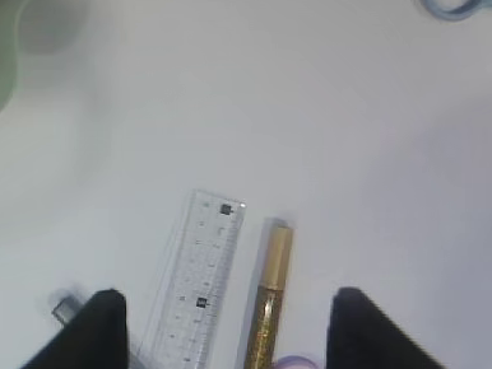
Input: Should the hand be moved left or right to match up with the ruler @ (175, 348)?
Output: Left.
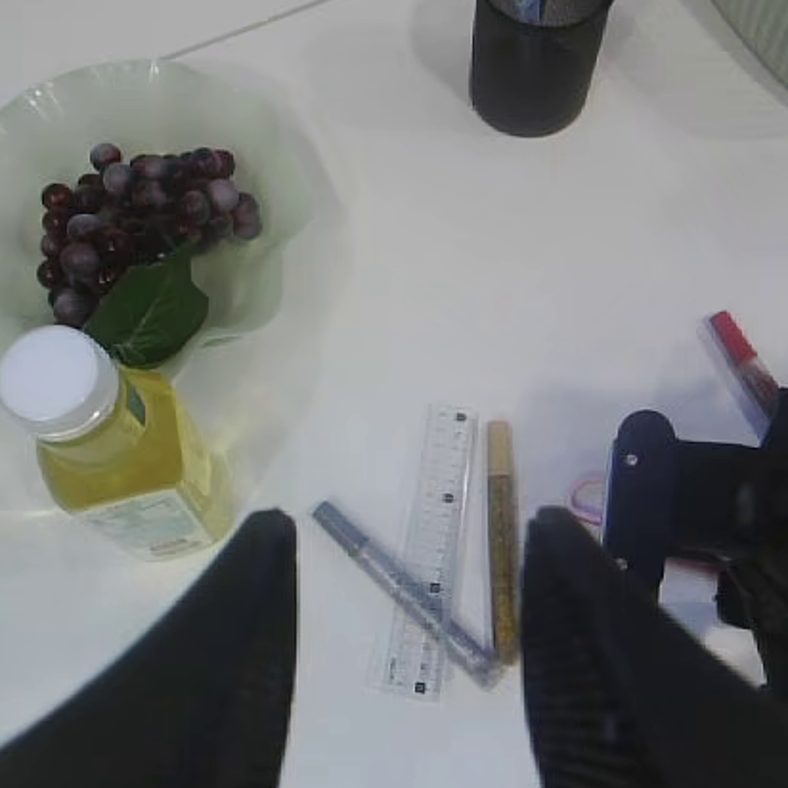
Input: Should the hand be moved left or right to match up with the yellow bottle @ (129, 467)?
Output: Left.
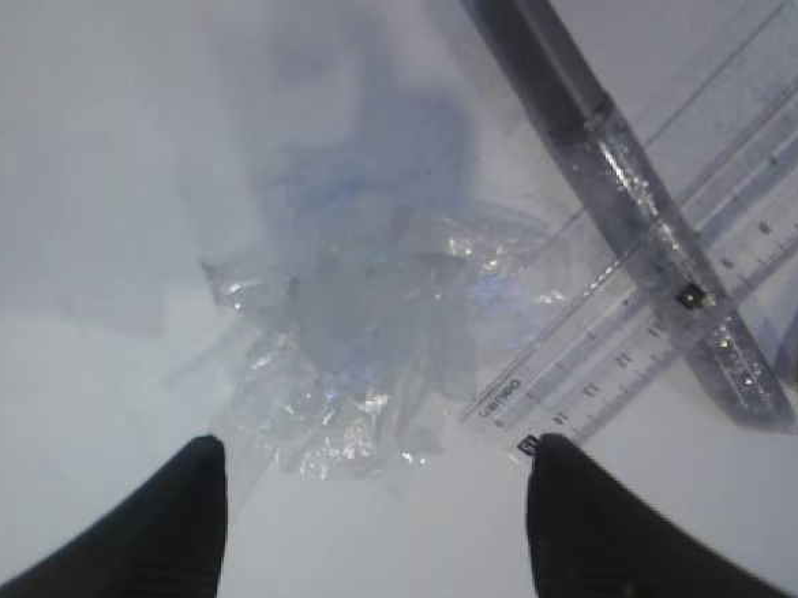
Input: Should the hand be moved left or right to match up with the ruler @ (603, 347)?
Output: Right.
